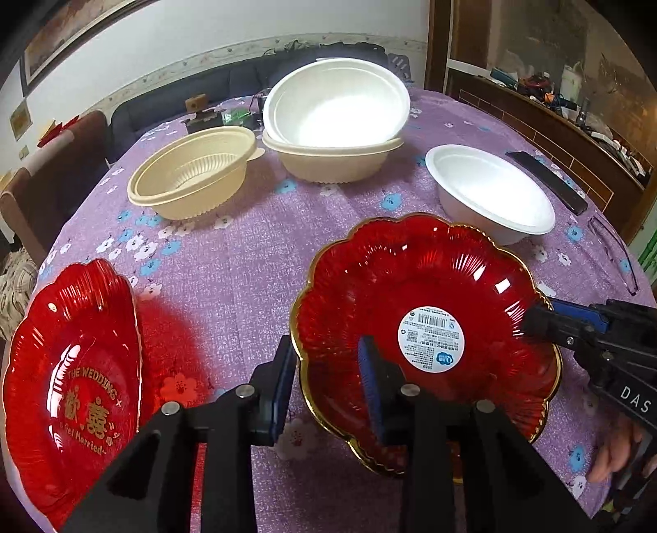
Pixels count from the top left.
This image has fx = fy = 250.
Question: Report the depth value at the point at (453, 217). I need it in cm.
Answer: Somewhere near 19.3cm.

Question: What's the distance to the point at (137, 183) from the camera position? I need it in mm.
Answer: Somewhere near 199mm.

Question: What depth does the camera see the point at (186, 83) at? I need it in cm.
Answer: Approximately 94.0cm.

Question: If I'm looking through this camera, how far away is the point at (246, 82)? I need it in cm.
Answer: That's 103.0cm.

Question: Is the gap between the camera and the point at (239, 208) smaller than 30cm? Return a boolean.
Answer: True

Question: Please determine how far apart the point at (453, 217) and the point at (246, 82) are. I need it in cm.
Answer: Around 143.0cm.

